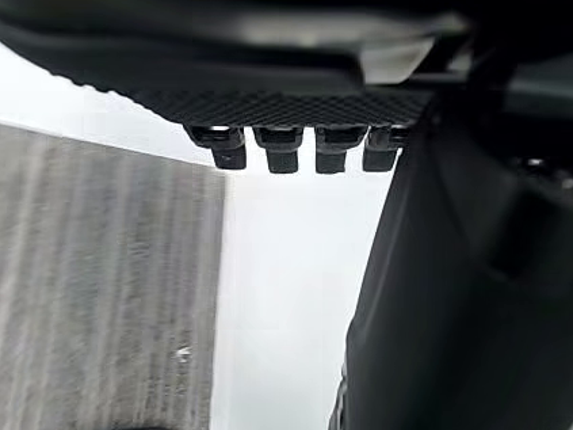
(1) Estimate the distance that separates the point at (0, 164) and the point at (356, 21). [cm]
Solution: 68.3cm
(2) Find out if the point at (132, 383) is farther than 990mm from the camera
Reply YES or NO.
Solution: NO
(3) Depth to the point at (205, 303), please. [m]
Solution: 0.639m
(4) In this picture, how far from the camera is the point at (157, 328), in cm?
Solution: 60.3cm
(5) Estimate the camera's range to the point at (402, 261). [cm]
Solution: 5.5cm
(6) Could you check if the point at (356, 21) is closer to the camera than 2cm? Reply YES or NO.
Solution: NO
